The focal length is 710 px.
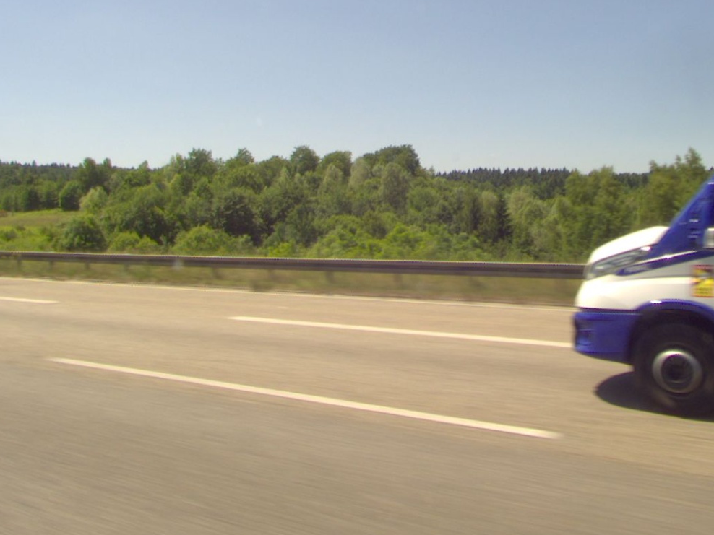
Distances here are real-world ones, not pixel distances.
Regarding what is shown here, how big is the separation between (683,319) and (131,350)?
6.50m

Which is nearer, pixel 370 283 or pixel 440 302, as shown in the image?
pixel 440 302

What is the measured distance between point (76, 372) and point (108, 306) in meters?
6.89

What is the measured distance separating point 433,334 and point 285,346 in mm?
2221

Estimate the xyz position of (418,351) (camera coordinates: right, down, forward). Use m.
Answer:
(0.77, 0.98, 8.76)

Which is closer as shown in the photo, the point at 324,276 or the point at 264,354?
the point at 264,354

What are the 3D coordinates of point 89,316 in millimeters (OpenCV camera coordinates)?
(-4592, 801, 12591)

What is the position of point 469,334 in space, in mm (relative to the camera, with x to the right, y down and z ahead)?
(1614, 908, 10095)

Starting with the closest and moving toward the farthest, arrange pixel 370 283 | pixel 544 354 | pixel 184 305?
pixel 544 354 < pixel 184 305 < pixel 370 283

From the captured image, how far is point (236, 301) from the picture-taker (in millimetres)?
15201

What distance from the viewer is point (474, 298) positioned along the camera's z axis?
1489 cm

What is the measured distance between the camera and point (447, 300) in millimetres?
15179

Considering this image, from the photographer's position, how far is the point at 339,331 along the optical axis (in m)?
10.6

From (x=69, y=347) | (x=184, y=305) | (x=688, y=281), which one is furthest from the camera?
(x=184, y=305)

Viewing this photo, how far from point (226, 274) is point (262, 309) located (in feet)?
21.6

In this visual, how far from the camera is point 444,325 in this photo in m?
11.0

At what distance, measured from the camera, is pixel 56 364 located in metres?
8.19

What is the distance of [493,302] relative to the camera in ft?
47.9

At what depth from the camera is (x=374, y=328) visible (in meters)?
10.8

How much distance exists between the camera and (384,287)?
16.5m

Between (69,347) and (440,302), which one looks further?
(440,302)

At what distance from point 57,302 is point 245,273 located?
5.54 meters

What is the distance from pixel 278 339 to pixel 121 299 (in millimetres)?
7326
